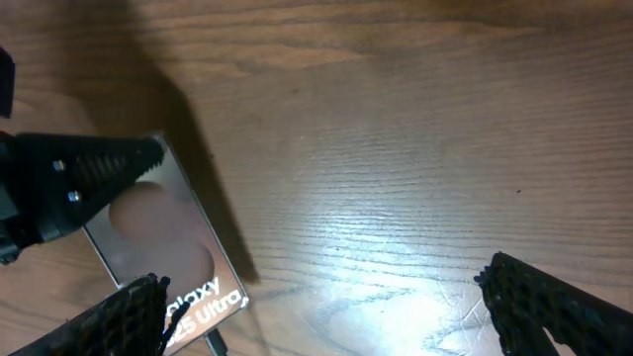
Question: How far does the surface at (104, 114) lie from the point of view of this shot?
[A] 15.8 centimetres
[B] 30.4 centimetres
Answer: B

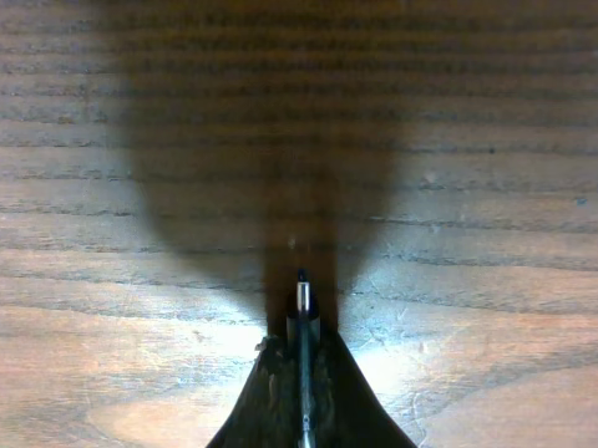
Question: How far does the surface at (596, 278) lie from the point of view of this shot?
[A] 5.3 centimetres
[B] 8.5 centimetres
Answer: B

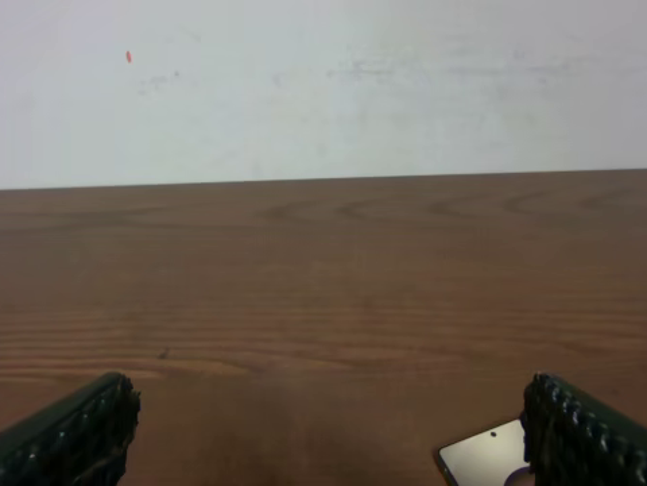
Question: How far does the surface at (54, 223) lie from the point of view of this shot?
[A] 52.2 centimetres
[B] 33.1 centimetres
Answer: A

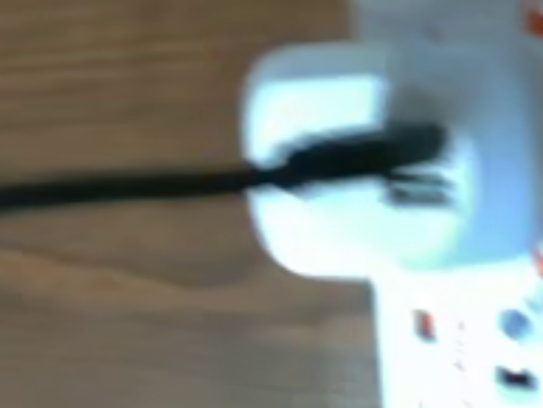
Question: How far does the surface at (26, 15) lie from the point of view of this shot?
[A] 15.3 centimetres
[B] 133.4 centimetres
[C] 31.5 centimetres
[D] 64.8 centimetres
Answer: C

